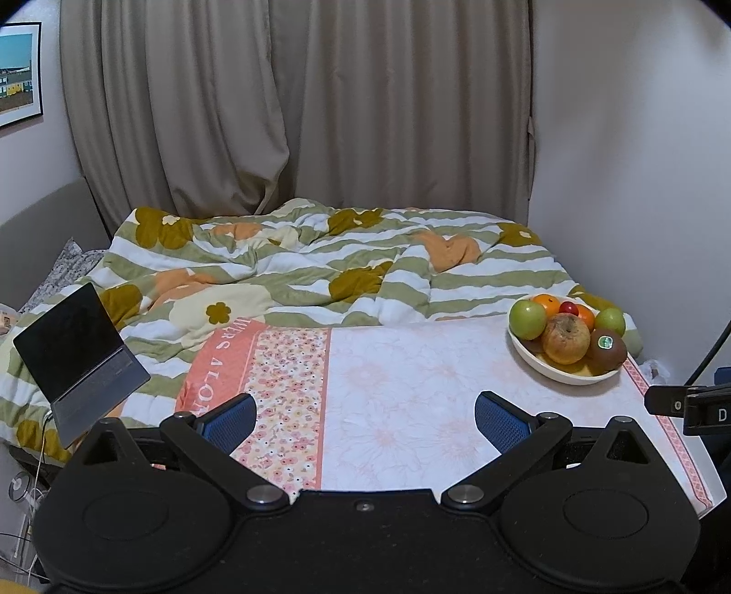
- the spot at pixel (353, 394) distance from lens (centimeters): 41.5
- the spot at pixel (325, 459) distance from lens (centimeters): 34.1
- the spot at pixel (429, 33) distance from lens (centimeters): 103.9
